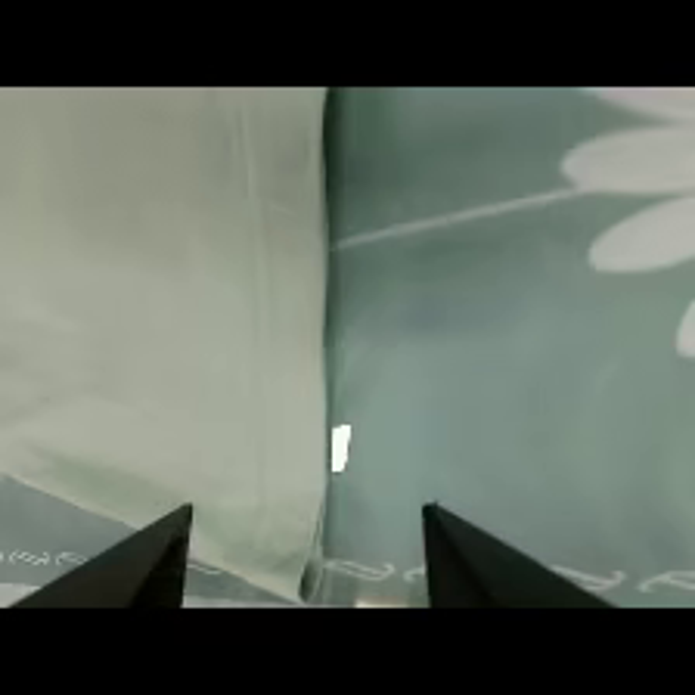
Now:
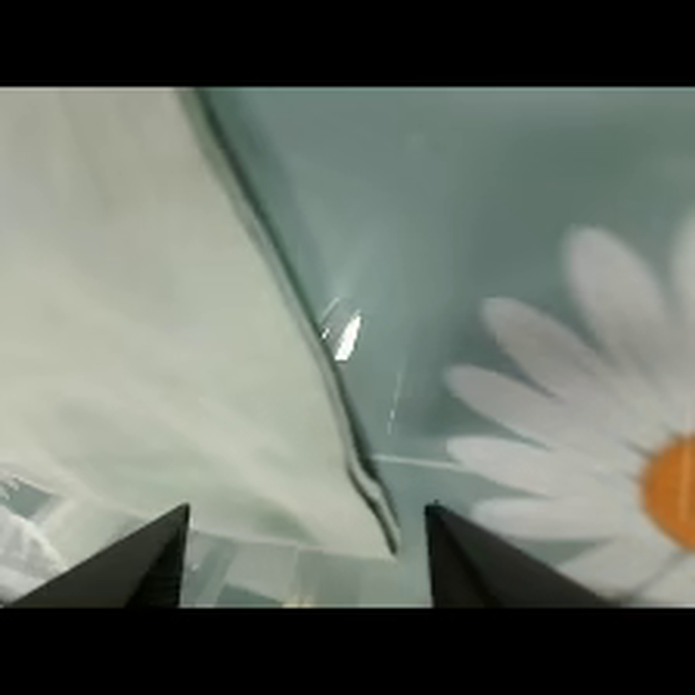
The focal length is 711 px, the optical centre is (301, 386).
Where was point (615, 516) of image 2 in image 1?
out of view
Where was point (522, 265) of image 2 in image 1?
out of view
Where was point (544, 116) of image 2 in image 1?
out of view
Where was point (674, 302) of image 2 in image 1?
out of view
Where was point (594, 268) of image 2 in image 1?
out of view
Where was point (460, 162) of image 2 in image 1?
out of view
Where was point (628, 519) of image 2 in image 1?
out of view
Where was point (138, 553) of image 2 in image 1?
on the gripper
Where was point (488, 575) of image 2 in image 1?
on the gripper
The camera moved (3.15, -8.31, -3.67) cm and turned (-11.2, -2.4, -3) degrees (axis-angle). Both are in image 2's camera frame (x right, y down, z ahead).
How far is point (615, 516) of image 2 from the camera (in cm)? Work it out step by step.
Match in image 1: out of view, so can't triangulate
Depth by eye ≈ 18.2 cm
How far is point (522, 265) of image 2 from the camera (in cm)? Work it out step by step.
Match in image 1: out of view, so can't triangulate
Depth by eye ≈ 14.4 cm
